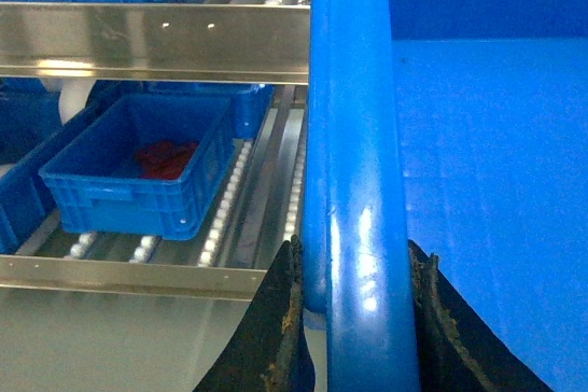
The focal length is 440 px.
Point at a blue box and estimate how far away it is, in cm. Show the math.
Location: (100, 192)
Edges: (51, 160), (224, 170)
Span in the image = sqrt((224 - 51)**2 + (170 - 160)**2) = 173 px
Actual span ~ 38.7 cm
Distance from the camera = focal length * actual span / span in the image = 440 * 38.7 / 173 = 98.4 cm
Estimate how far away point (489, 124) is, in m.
0.28
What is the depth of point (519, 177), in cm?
25.8
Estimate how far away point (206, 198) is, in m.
1.03
